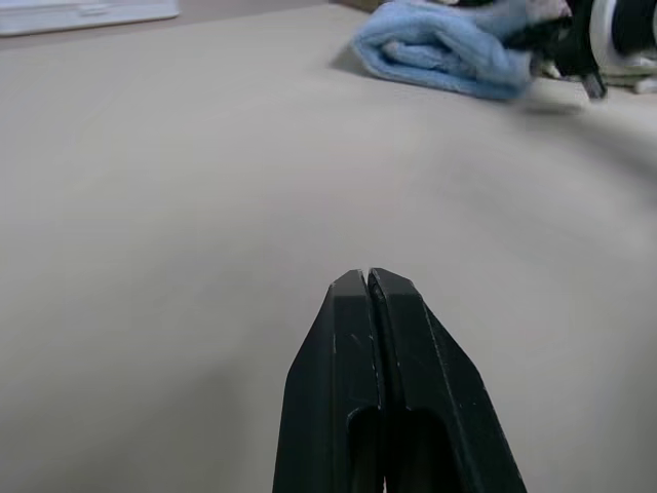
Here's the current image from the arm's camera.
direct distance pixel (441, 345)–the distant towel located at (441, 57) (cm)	33.3
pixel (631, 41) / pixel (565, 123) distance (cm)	6.1
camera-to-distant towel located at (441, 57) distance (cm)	33.8
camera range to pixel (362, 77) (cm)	34.8
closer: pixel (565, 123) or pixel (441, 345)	pixel (441, 345)
